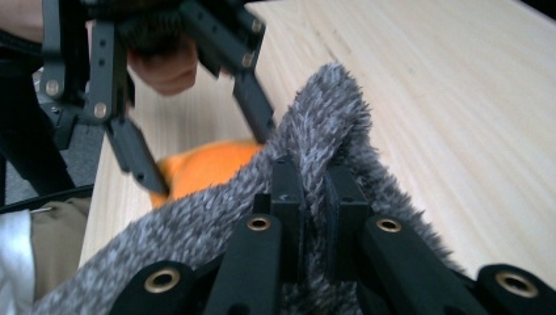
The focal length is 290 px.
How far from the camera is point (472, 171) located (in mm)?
248

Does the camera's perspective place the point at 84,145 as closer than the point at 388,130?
No

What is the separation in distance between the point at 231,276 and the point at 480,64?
41.3cm

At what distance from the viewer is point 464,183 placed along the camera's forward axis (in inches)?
9.45

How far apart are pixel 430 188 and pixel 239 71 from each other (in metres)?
0.18

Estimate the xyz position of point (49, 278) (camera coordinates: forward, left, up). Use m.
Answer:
(0.270, 0.218, -0.116)

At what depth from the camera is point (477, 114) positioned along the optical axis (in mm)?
292

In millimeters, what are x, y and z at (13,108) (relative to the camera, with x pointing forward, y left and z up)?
(346, 323, 60)

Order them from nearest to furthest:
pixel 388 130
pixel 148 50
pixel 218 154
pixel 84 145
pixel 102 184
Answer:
pixel 218 154 < pixel 148 50 < pixel 102 184 < pixel 388 130 < pixel 84 145

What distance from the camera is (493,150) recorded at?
0.860 ft

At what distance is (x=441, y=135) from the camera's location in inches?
10.76

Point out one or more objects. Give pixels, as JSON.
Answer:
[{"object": "cloth", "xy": [328, 118]}]

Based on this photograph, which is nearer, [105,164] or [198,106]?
[105,164]

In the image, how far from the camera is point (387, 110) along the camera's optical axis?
11.64 inches

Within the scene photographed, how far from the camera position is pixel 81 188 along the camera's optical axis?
0.45 metres

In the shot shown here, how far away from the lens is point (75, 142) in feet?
3.81

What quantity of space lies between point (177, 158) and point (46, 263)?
247 millimetres

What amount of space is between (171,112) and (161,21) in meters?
0.15
